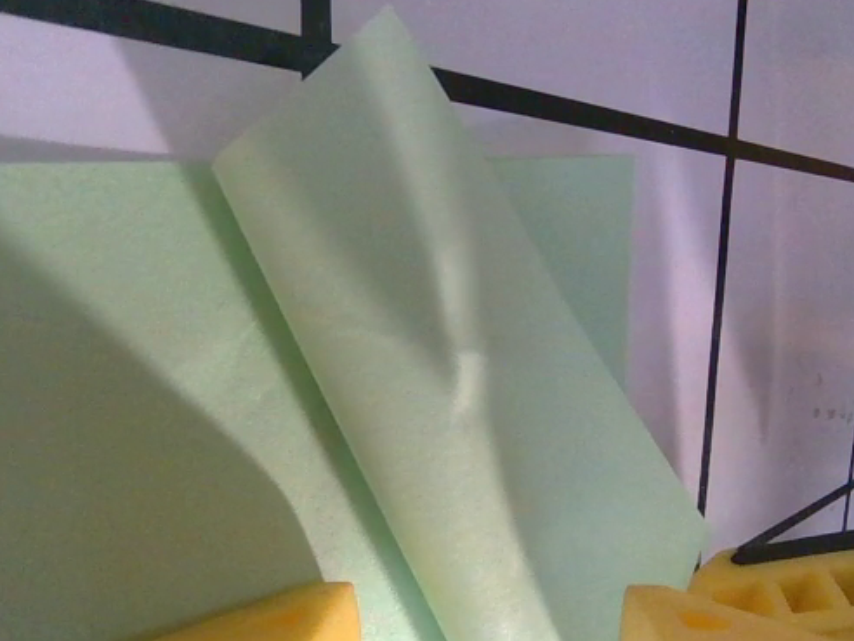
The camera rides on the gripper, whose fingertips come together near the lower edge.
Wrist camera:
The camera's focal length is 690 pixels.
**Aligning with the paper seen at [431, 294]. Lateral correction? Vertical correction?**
0.7 cm left; 4.0 cm up

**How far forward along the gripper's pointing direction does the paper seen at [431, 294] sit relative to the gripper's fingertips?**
1.8 cm

